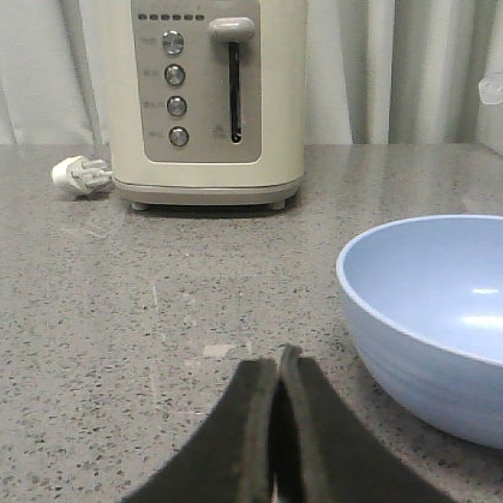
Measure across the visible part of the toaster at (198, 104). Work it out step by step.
Actual span ~ 13.8 cm
Opposite edges: (108, 104), (304, 104)
Span in pixels = 304 - 108 = 196 px
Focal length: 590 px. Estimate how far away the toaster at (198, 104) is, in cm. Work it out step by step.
Distance from the camera = focal length * actual span / span in pixels = 590 * 13.8 / 196 = 41.5 cm
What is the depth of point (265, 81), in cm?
40.1
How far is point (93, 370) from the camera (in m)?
0.27
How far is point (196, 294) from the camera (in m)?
0.33
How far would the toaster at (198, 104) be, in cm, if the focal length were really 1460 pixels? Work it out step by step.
Distance from the camera = focal length * actual span / span in pixels = 1460 * 13.8 / 196 = 102.8 cm
